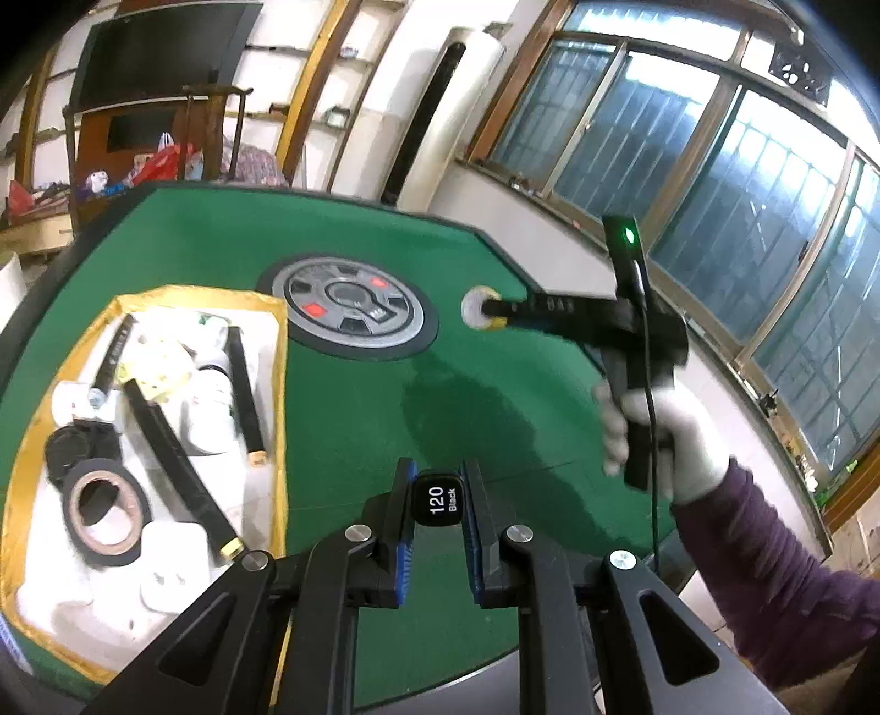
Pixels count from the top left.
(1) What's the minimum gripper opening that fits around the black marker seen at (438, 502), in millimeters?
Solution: Roughly 15 millimeters
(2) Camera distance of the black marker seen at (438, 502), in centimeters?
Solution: Roughly 9.2 centimeters
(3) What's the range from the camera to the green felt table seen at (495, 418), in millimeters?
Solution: Roughly 339 millimeters
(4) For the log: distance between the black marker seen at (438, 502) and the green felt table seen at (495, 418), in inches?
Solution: Roughly 10.0 inches
